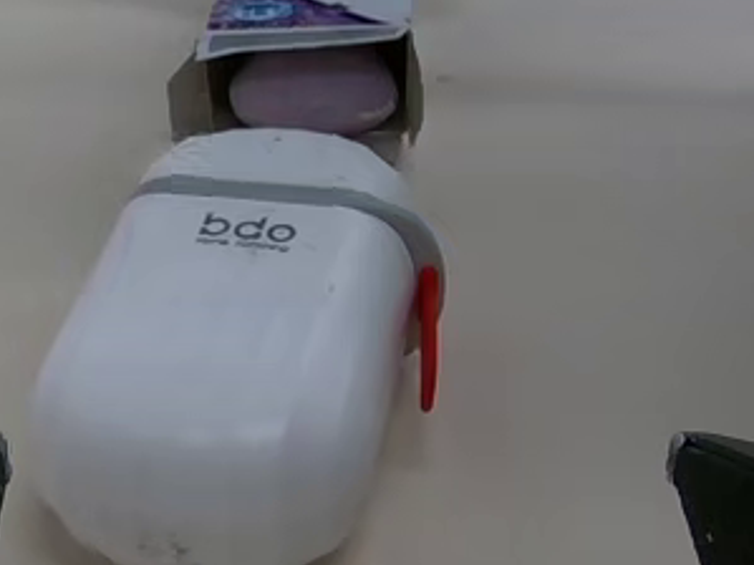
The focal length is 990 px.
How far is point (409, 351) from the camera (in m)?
0.211
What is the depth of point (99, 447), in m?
0.163
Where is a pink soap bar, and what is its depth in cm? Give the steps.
Pixel: (308, 92)
Opposite edges: (230, 101), (396, 89)
Apparent size = sqrt((396 - 230)^2 + (101 - 89)^2) = 166 px
Actual size ≈ 4.7 cm
Depth = focal length * actual size / apparent size = 990 * 4.7 / 166 = 28.0 cm
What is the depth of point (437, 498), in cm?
19.0
